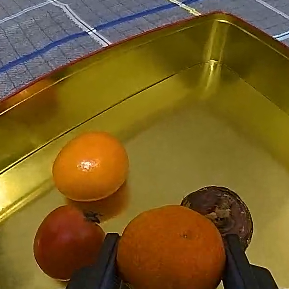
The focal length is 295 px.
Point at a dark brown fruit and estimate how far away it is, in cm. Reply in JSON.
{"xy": [227, 208], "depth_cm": 12.9}
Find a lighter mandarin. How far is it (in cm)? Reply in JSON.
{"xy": [90, 166], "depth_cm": 13.4}
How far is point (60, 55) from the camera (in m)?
0.227
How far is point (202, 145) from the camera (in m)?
0.183
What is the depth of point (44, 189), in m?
0.157
